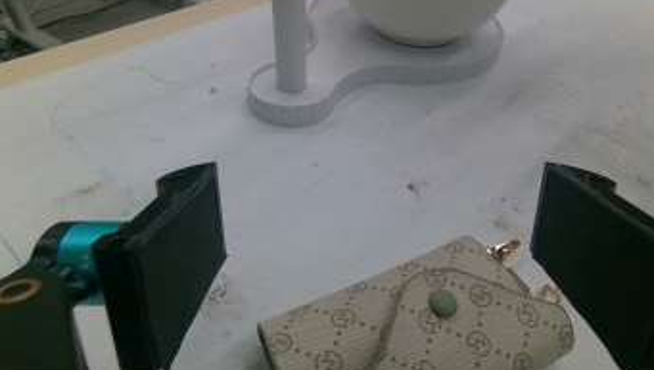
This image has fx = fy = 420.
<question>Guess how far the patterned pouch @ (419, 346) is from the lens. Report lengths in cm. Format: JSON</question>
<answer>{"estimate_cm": 14.0}</answer>
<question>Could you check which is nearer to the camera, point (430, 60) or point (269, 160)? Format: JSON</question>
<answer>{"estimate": "point (269, 160)"}</answer>
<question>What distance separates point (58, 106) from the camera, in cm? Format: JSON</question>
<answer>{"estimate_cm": 27.6}</answer>
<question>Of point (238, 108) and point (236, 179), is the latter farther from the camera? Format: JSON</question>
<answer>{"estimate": false}</answer>
